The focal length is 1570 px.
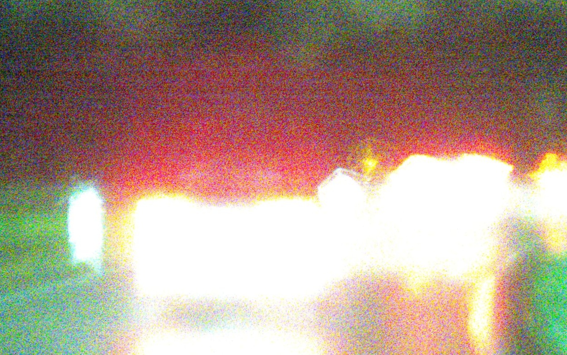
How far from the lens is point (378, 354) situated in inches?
516

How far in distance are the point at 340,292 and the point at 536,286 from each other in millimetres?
6694

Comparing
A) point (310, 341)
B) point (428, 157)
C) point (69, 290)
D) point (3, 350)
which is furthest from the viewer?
point (428, 157)

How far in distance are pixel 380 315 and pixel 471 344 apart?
8.40 ft

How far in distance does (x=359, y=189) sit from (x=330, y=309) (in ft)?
83.9

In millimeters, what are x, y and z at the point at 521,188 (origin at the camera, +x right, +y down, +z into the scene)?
(5376, 261, 35650)

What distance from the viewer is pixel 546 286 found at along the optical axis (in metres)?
19.5

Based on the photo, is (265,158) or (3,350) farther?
(265,158)

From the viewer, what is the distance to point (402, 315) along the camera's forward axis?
1621 cm

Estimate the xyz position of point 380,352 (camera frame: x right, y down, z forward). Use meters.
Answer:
(0.80, 1.45, 13.11)

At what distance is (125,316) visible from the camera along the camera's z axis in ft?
45.9

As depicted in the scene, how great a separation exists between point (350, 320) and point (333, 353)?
1812 mm

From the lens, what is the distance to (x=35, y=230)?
1431 inches

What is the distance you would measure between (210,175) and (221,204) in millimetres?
459

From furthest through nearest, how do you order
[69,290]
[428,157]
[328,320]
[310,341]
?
[428,157]
[69,290]
[328,320]
[310,341]

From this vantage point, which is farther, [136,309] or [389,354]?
[136,309]

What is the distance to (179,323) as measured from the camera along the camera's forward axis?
14187mm

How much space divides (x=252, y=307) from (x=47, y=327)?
1.84 m

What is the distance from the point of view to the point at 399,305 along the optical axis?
1700 cm

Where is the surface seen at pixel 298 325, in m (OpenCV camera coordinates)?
(0.14, 1.34, 14.31)

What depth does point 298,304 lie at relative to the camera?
46.2ft

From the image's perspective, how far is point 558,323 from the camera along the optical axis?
14.7m
